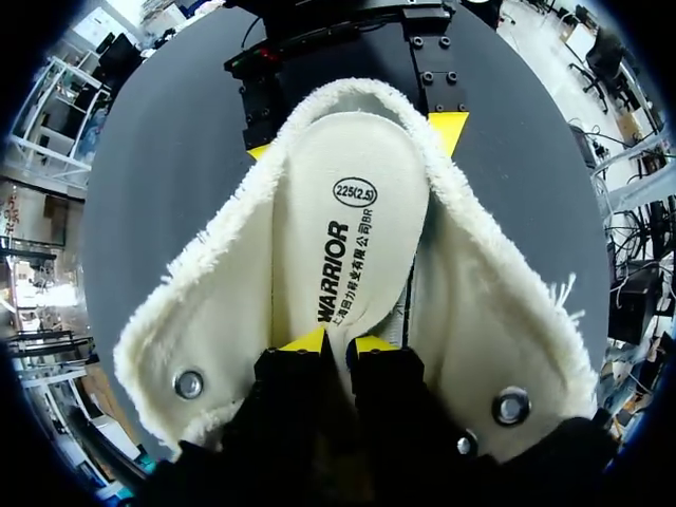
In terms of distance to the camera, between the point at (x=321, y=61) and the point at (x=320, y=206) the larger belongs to the point at (x=321, y=61).
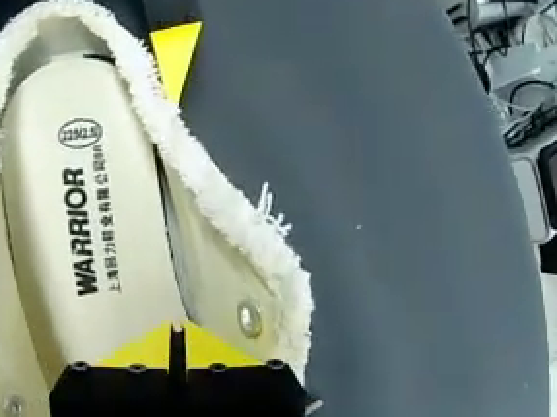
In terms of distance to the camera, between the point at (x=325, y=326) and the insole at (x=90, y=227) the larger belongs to the point at (x=325, y=326).
